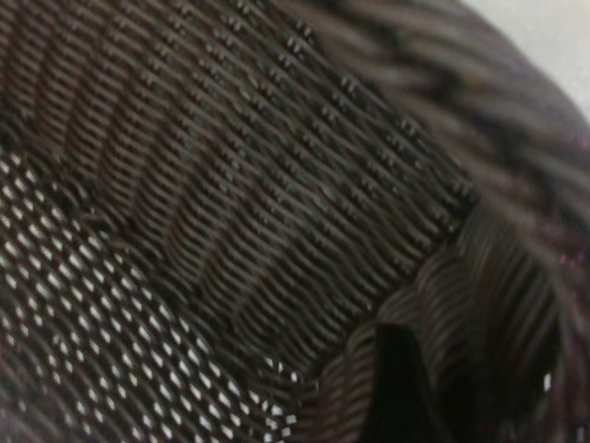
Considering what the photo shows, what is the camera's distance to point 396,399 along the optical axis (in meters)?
0.094

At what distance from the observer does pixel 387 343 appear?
11.4 centimetres

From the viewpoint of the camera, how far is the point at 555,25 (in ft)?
0.511

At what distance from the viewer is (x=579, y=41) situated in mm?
154

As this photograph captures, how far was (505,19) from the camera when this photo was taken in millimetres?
161
